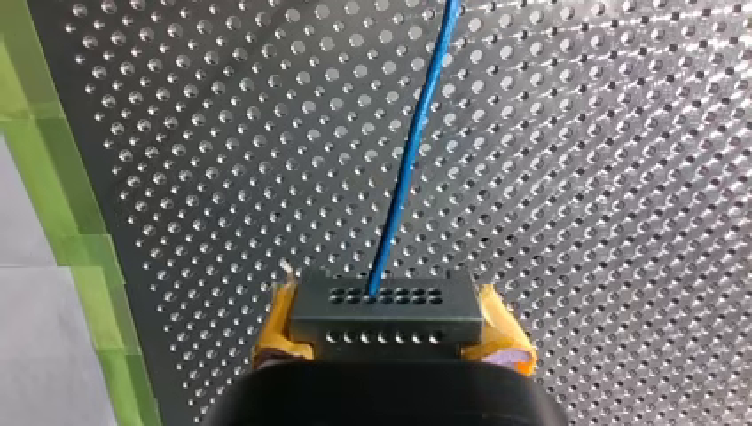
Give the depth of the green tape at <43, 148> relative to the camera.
Around 0.393 m

